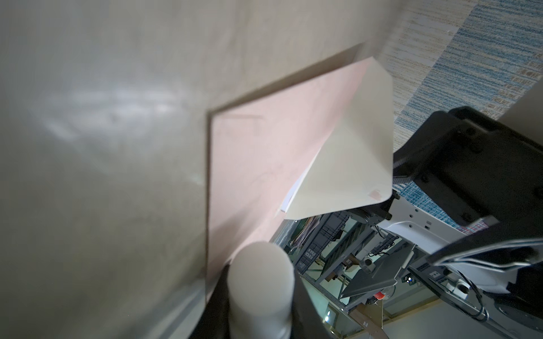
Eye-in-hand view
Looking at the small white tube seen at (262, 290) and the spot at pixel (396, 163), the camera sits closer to the small white tube seen at (262, 290).
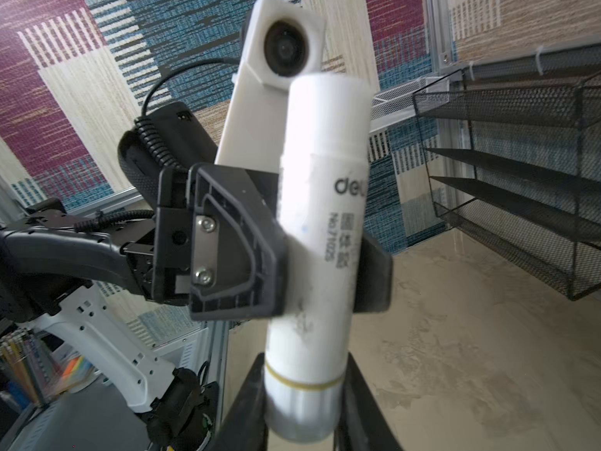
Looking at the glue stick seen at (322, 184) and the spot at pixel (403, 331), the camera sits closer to the glue stick seen at (322, 184).
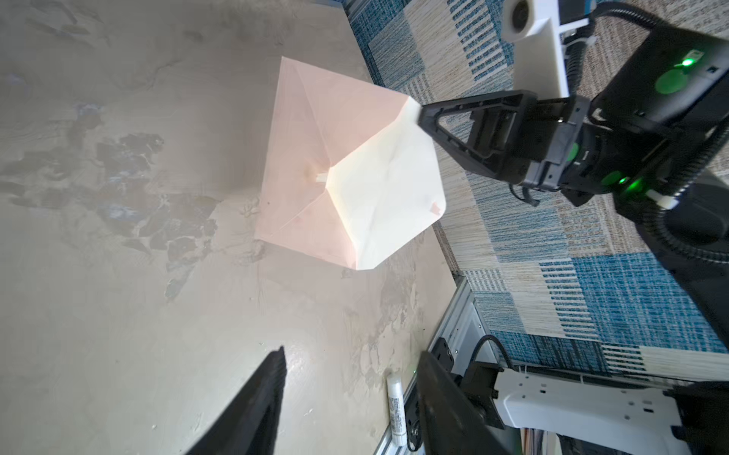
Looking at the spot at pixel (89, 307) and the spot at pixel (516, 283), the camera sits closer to the spot at pixel (89, 307).
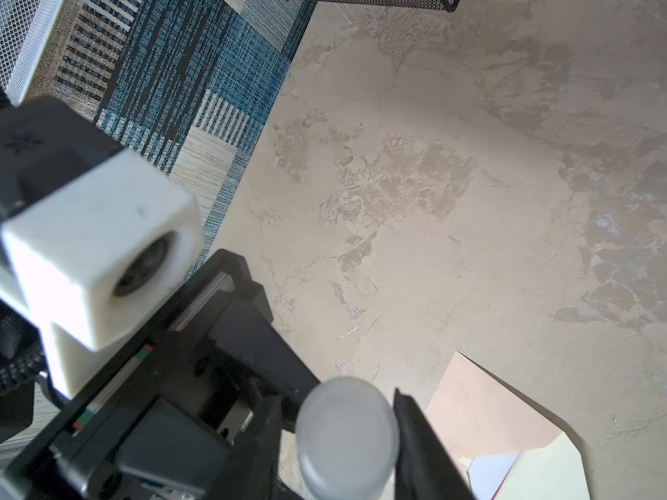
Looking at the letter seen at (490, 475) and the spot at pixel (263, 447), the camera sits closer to the spot at pixel (263, 447).
